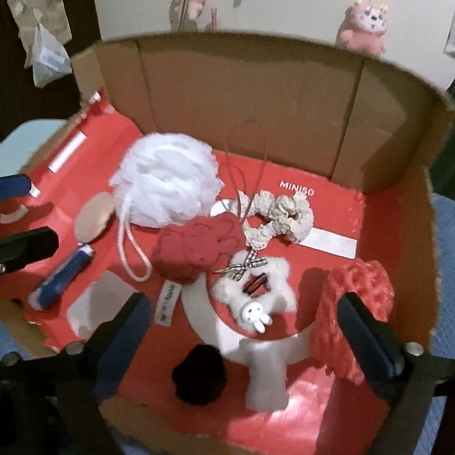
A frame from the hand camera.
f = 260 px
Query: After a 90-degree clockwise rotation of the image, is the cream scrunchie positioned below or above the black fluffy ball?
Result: below
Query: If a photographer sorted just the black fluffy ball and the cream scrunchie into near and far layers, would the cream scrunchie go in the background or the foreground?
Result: the background
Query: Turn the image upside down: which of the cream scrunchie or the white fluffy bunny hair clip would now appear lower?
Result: the cream scrunchie
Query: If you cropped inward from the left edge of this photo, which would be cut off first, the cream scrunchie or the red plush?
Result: the red plush
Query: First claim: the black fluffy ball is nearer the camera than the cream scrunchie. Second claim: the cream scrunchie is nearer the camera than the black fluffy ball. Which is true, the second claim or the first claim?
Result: the first claim
